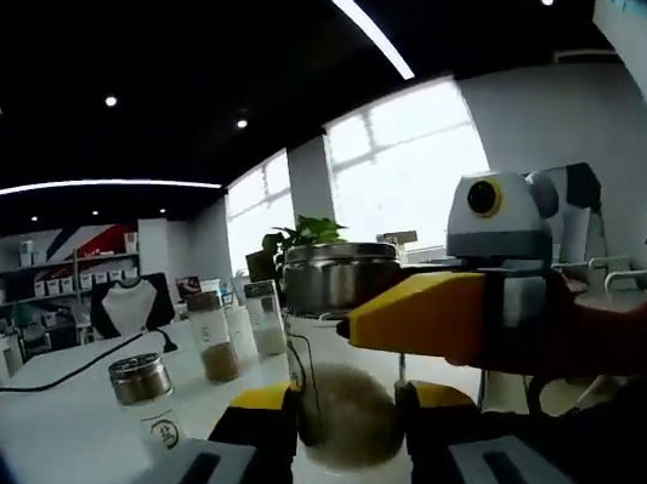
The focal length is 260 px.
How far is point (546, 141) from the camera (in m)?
1.531
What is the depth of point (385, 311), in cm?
6.1
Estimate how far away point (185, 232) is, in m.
4.486
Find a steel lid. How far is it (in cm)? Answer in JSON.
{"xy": [346, 251], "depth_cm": 8.5}
